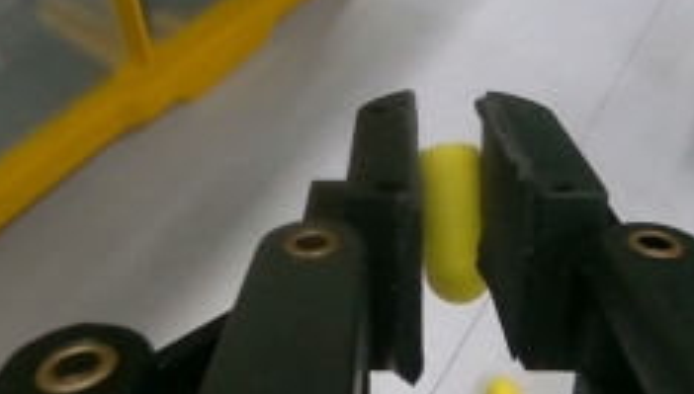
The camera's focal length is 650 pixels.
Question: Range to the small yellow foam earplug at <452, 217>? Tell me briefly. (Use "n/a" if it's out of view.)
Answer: 9.3 centimetres, roughly.

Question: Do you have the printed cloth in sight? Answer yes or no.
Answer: no

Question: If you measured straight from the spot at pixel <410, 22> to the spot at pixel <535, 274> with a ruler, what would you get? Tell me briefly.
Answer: approx 26.8 centimetres

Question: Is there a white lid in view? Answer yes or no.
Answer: no

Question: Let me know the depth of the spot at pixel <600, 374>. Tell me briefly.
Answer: 7.6 centimetres from the camera.

